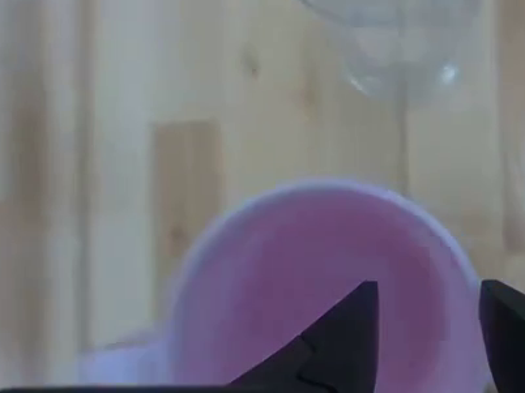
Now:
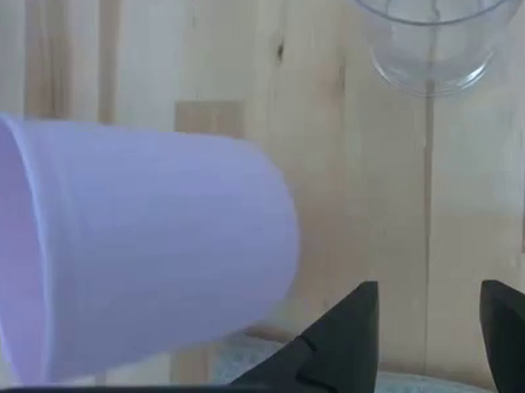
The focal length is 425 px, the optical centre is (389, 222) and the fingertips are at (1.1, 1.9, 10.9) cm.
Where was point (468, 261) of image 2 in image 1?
[452, 262]
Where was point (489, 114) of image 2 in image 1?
[463, 115]
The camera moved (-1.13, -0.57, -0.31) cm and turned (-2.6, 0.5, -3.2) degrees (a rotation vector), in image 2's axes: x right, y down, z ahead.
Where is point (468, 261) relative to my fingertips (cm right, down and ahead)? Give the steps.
Same point in image 1: (452, 262)
Lens distortion: small
With the camera's turn undone = (452, 262) rotated by (2.6, -0.5, 3.2) degrees = (446, 246)
Parallax in x = 446 − 468 = -22 px
Pixels from centre = 446 − 389 = 57 px
Depth = (focal length × move right − pixels from centre × move ahead) / parallax = (425 × (-1.13) − 57 × (-0.31)) / (-22) = (-480.25 − (-17.67)) / (-22) = -462.58 / (-22) = 21.0 cm
Right of the camera = (x − centre x) × depth / focal length = (468 − 389) × 21.0 / 425 = 3.9 cm
Down from the camera = (y − centre y) × depth / focal length = (261 − 222) × 21.0 / 425 = 1.9 cm
Offset = (right, down, depth) − fingertips = (3.9, 1.9, 21.0) − (1.1, 1.9, 10.9) = (2.8, 0.0, 10.1) cm
Between the fingers? no
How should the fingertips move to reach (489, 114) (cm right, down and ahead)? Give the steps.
Same point in image 1: (463, 115)
Lens distortion: small
With the camera's turn undone = (463, 115) rotated by (2.6, -0.5, 3.2) degrees = (467, 99)
Parallax in x = 467 − 489 = -22 px
Pixels from centre = 467 − 389 = 78 px
Depth = (focal length × move right − pixels from centre × move ahead) / parallax = (425 × (-1.13) − 78 × (-0.31)) / (-22) = (-480.25 − (-24.18)) / (-22) = -456.07 / (-22) = 20.7 cm
Right of the camera = (x − centre x) × depth / focal length = (489 − 389) × 20.7 / 425 = 4.9 cm
Down from the camera = (y − centre y) × depth / focal length = (114 − 222) × 20.7 / 425 = -5.3 cm
Offset = (right, down, depth) − fingertips = (4.9, -5.3, 20.7) − (1.1, 1.9, 10.9) = (3.8, -7.2, 9.8) cm
Between the fingers? no
